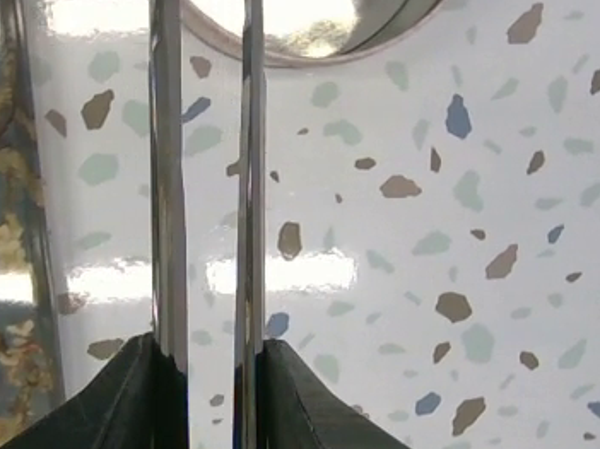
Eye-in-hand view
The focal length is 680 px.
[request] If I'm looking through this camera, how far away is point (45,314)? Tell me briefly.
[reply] Relative to the camera, point (45,314) sits at a depth of 319 mm.
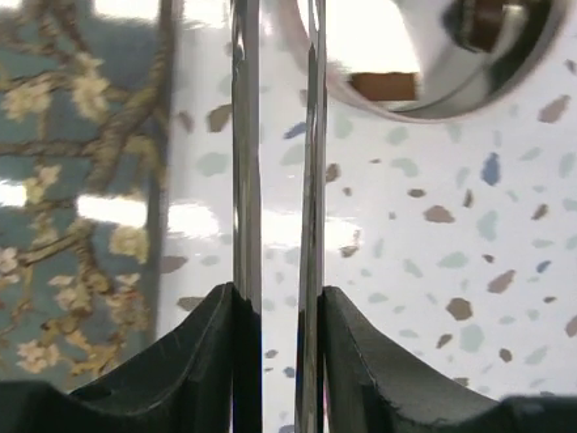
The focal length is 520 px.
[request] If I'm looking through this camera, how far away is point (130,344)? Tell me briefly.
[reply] Relative to the camera, point (130,344) sits at a depth of 330 mm.
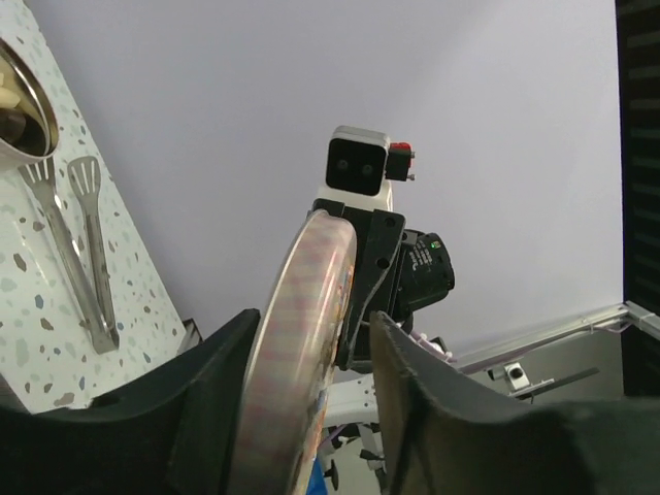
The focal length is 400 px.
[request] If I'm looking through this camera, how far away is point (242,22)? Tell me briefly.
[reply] Relative to the camera, point (242,22) sits at a depth of 660 mm.
